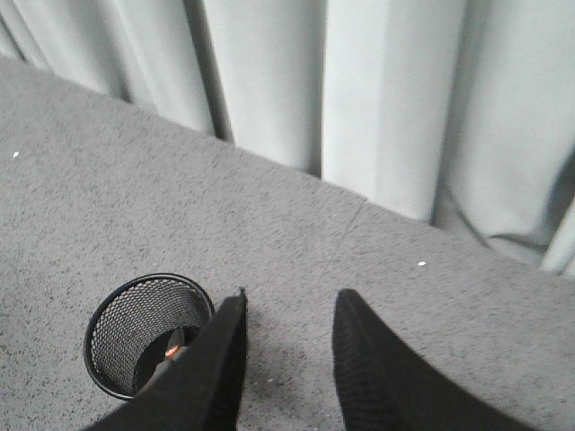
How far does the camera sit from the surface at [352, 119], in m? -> 0.419 metres, roughly.
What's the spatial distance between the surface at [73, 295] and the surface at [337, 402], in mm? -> Looks like 266 millimetres.
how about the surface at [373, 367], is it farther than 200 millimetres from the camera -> No
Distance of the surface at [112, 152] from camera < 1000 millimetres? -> Yes
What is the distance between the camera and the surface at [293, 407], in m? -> 0.360 metres, roughly.
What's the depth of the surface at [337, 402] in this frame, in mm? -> Somewhere near 362 millimetres.
